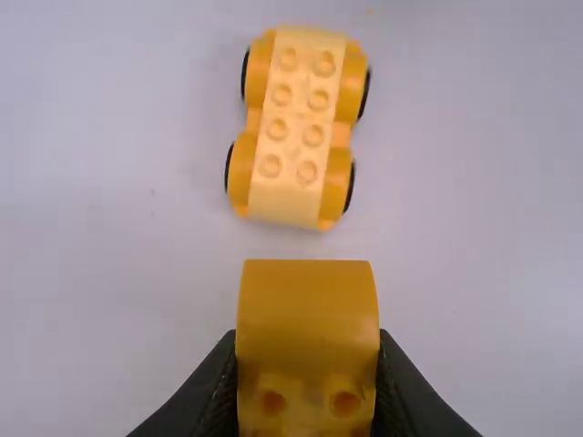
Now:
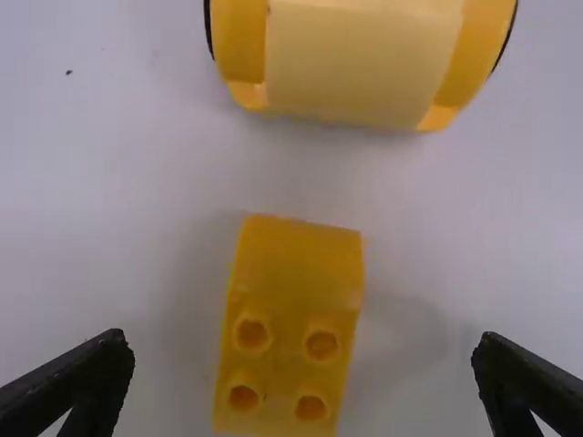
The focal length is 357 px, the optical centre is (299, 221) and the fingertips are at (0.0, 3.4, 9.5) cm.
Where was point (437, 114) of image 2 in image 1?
[325, 223]
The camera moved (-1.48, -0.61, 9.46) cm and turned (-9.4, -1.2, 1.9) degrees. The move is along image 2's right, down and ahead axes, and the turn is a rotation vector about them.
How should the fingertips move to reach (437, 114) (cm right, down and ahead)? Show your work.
In image 1: (325, 223)
Lens distortion: small
With the camera's turn undone = (325, 223) rotated by (9.4, 1.2, -1.9) degrees = (332, 163)
Shift in x = 332 − 437 = -105 px
Pixels from centre = 332 − 299 = 33 px
Depth = (focal length × move right − pixels from centre × move ahead) / shift = (357 × (-1.48) − 33 × 9.46) / (-105) = (-528.36 − 312.18) / (-105) = -840.54 / (-105) = 8.0 cm
Right of the camera = (x − centre x) × depth / focal length = (437 − 299) × 8.0 / 357 = 3.1 cm
Down from the camera = (y − centre y) × depth / focal length = (114 − 221) × 8.0 / 357 = -2.4 cm
Offset = (right, down, depth) − fingertips = (3.1, -2.4, 8.0) − (0.0, 3.4, 9.5) = (3.1, -5.8, -1.5) cm
Between the fingers? no
